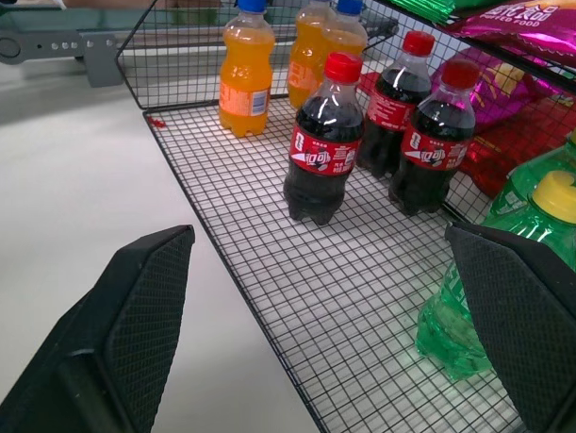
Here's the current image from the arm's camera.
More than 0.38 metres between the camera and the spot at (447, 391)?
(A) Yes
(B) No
(B)
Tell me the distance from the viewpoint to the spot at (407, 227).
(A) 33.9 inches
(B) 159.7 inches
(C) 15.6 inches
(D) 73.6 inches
(C)
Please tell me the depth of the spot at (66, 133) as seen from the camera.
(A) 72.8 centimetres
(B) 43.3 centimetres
(B)
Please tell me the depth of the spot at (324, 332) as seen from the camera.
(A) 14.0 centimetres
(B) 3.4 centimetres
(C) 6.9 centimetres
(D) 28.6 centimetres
(D)
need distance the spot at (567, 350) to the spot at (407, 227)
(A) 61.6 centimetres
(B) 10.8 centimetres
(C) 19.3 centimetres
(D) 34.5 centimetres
(D)
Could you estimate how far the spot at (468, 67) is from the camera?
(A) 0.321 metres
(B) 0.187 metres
(A)
